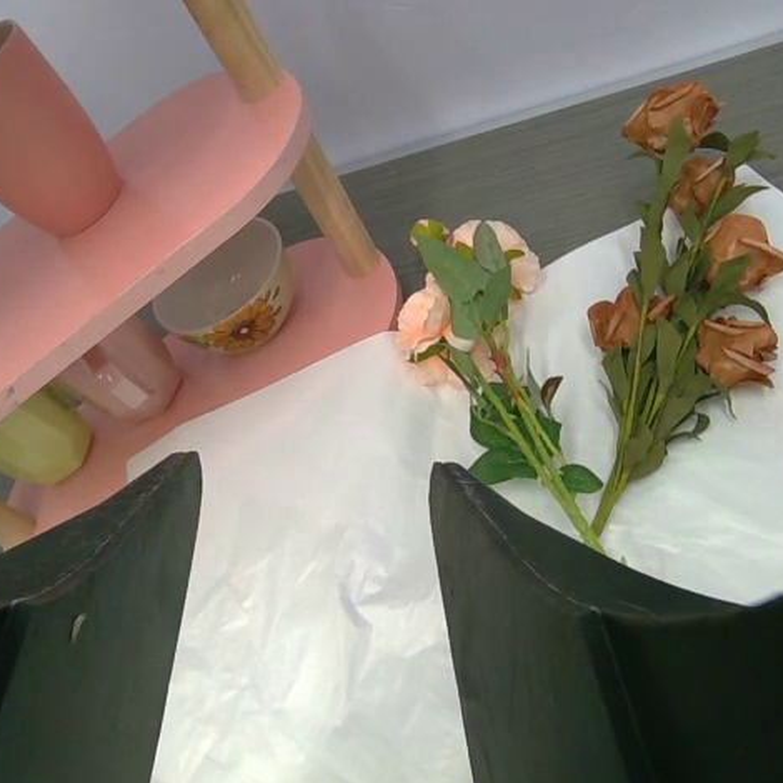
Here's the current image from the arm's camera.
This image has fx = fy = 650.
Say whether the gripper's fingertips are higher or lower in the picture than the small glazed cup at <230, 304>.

lower

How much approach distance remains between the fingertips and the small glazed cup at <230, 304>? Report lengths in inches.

10.9 inches

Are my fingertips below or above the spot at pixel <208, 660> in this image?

above

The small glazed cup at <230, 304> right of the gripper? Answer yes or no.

no

